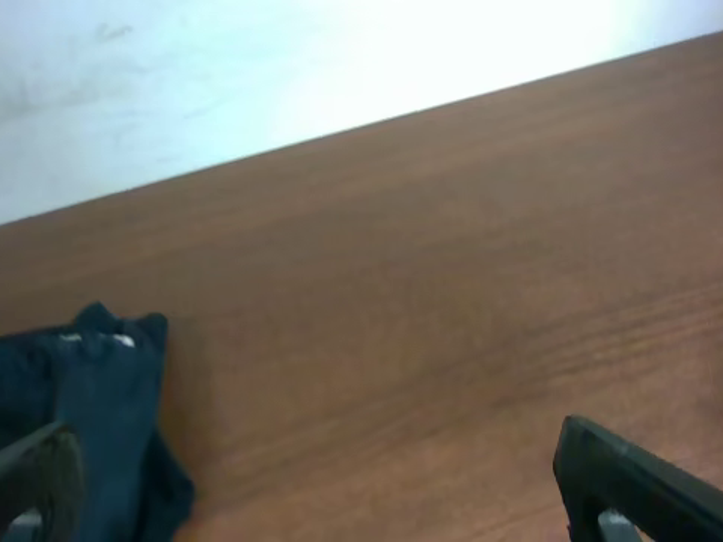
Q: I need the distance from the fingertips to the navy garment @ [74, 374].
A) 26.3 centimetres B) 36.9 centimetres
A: A
